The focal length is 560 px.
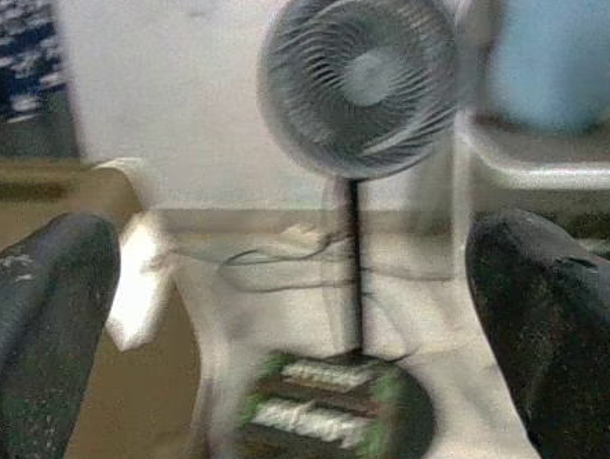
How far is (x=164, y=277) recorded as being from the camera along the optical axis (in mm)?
393

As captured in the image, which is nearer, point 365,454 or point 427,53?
point 427,53

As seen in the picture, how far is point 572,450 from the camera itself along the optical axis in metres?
0.074

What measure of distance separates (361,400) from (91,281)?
0.877 m

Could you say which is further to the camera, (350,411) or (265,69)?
(350,411)

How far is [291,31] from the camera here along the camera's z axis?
60.8 centimetres

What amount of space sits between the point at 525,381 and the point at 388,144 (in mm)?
602

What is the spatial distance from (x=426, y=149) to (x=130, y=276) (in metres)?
0.437

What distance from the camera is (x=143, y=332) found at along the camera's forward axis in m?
0.351

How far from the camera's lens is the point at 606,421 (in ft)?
0.223

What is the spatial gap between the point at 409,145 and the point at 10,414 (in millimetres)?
645

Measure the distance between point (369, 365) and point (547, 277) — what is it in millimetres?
918

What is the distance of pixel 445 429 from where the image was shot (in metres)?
1.072

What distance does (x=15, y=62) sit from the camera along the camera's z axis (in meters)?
0.956

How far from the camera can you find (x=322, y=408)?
895 millimetres

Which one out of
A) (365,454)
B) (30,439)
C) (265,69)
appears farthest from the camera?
(365,454)

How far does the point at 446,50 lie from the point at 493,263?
604mm

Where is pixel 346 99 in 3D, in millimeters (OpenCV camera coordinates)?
(46, -150, 645)

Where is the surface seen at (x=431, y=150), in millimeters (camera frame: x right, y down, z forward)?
(149, -94, 675)

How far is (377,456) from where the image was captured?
88.3cm

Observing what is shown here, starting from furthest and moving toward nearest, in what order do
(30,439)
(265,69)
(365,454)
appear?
(365,454) → (265,69) → (30,439)

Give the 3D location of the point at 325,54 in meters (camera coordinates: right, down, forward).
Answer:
(0.022, -0.198, 0.628)
